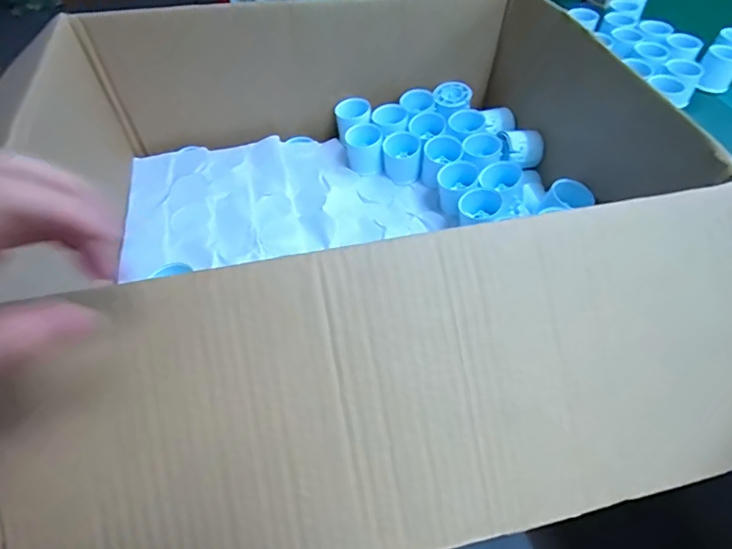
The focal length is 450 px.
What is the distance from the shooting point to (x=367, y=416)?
0.938ft

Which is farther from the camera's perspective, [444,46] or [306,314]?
[444,46]

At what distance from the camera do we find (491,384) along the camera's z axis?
0.993 feet

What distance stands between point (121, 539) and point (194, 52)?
0.524m

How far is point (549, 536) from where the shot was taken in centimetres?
96.6

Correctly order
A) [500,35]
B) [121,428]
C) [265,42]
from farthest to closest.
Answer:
[500,35] > [265,42] > [121,428]

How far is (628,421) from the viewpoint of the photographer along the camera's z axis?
1.040 ft

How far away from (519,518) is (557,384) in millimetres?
93

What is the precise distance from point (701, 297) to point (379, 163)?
16.48 inches

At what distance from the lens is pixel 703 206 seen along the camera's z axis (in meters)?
0.333

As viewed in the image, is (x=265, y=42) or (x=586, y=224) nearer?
(x=586, y=224)

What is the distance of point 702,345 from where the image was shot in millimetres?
332

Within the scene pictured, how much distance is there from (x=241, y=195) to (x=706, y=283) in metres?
0.518

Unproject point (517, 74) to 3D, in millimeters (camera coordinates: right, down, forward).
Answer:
(218, -287, 642)

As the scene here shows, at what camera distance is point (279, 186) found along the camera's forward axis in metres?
0.621

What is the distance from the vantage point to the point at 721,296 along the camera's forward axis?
0.334 metres

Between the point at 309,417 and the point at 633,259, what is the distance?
25.5 centimetres

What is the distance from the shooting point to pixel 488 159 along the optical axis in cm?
59.2

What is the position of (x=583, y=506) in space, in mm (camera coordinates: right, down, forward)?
(149, 160, 307)

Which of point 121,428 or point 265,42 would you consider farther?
point 265,42

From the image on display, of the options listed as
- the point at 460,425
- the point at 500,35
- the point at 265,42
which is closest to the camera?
the point at 460,425

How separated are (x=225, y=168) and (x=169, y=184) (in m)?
0.079

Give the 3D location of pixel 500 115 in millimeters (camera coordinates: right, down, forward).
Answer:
(200, -237, 665)
